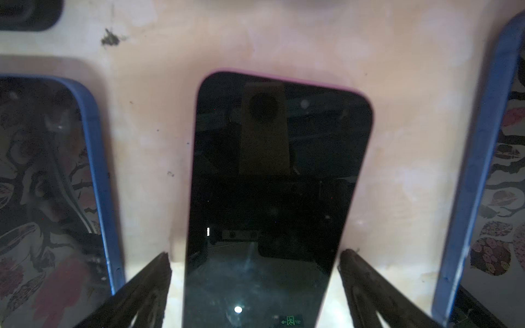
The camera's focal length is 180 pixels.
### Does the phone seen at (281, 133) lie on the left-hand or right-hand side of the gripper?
Right.

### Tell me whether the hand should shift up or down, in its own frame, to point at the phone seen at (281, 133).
Up.

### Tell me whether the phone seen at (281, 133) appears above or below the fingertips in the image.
Above.

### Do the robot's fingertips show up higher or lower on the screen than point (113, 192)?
Lower.

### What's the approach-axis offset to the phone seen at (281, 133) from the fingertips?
0.9 centimetres.

